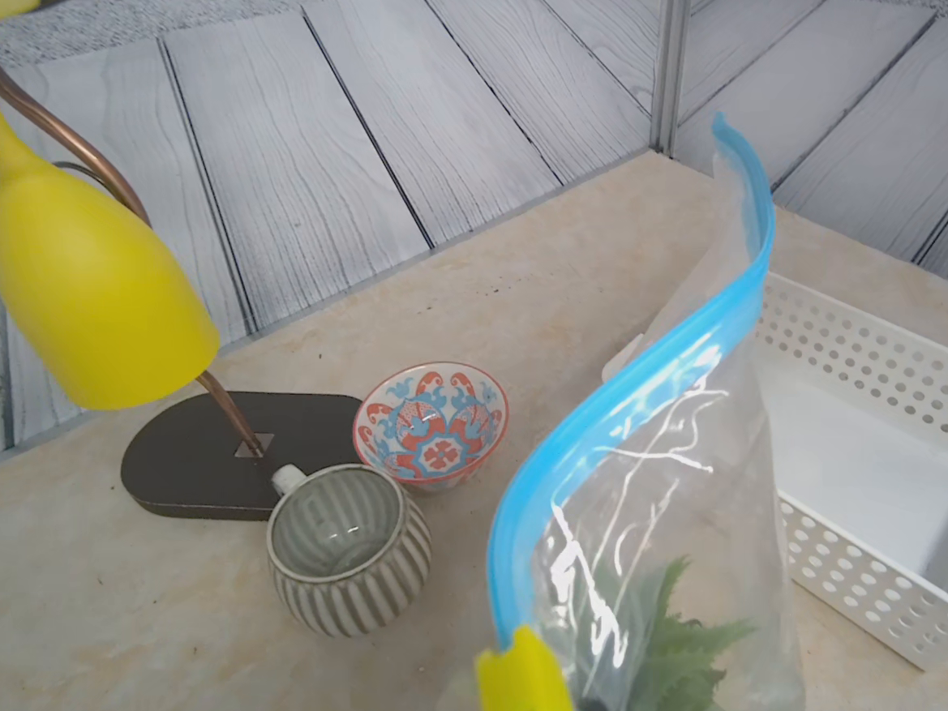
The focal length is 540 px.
<question>Check which of the striped cup near (349, 548) and the patterned dish near (431, 423) is farther from the camera.
(A) the patterned dish
(B) the striped cup</question>
<answer>(A)</answer>
<question>Distance, the striped cup near (349, 548) to the patterned dish near (431, 423)?
(A) 4.4 inches
(B) 16.1 inches
(C) 10.5 inches
(D) 6.8 inches</question>
<answer>(A)</answer>
<question>What would you say the width of the striped cup near (349, 548) is?
(A) 16.4 inches
(B) 33.5 inches
(C) 8.1 inches
(D) 3.9 inches</question>
<answer>(D)</answer>
